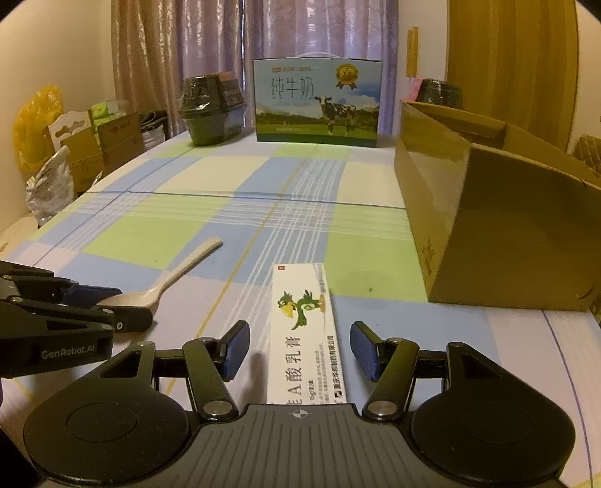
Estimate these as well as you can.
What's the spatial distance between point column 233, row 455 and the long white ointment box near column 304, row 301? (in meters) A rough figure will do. 0.12 m.
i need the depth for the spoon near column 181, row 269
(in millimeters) 245 mm.
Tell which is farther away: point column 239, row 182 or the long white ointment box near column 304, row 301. Point column 239, row 182.
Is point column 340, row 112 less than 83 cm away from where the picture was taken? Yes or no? Yes.
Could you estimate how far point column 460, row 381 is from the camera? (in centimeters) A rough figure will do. 6 cm.
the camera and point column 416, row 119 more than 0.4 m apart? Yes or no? No.
